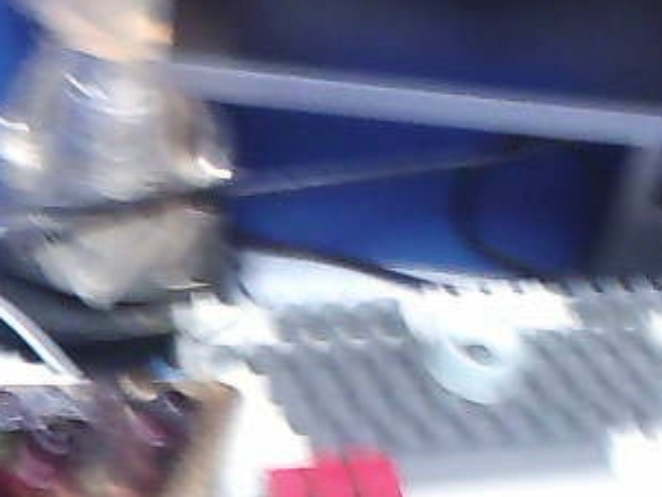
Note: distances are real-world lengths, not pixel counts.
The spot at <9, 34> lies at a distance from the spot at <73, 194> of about 5.3 inches.
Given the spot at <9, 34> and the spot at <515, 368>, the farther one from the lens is the spot at <9, 34>.
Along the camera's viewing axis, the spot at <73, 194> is 20.4 inches out.
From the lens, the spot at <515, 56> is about 18.1 inches away.
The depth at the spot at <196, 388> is 17.3 inches.
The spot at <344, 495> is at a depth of 15.7 inches.
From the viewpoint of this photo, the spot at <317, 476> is 16.0 inches away.
